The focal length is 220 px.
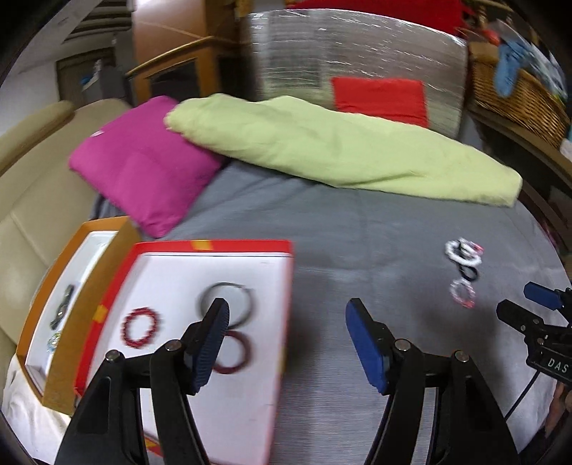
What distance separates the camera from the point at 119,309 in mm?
248

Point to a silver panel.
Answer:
(358, 54)

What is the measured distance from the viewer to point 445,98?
60.9 centimetres

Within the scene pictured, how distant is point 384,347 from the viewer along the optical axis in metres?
0.07

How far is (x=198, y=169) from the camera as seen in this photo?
42.5cm

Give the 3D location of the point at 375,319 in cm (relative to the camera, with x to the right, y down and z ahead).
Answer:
(10.3, 8.4, 22.5)

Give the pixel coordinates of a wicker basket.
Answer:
[518,93]

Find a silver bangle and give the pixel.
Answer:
(229,285)

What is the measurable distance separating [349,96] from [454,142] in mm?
503

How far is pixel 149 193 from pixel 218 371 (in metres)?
0.34

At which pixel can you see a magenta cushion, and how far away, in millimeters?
(143, 168), 352 millimeters

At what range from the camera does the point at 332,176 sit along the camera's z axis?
40.4 cm

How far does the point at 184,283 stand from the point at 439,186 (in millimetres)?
514

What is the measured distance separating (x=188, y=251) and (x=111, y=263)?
145 millimetres

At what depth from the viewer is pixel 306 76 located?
74.5cm

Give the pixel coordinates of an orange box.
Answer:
[89,229]

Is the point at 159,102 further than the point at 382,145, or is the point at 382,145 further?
the point at 159,102

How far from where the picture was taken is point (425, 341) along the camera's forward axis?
19.3 cm

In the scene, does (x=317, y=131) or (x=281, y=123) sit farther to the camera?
(x=317, y=131)

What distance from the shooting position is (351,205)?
1.240ft

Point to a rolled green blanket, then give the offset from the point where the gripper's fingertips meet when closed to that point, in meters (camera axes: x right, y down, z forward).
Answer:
[322,147], offset (0.071, -0.225, 0.259)

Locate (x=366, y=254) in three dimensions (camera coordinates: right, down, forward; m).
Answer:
(0.115, 0.012, 0.296)

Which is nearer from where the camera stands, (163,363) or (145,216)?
(163,363)
